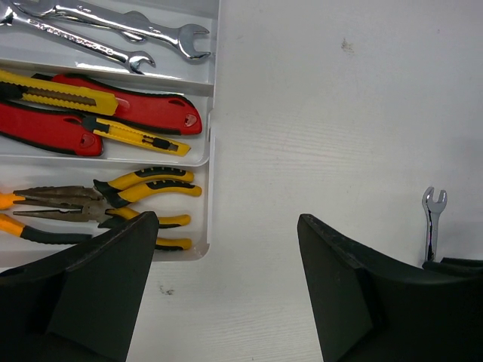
<question>Is the white organiser tray at x=27, y=166 on the gripper's right or left side?</question>
<answer>Left</answer>
<question>left or right to line up w/ the silver wrench at x=433, y=209?</question>
<answer>Right</answer>
<question>How far ahead, along the approach direction, is the silver wrench at x=433, y=209 from the gripper fingers? A rough figure will do.</question>
<answer>6 in</answer>
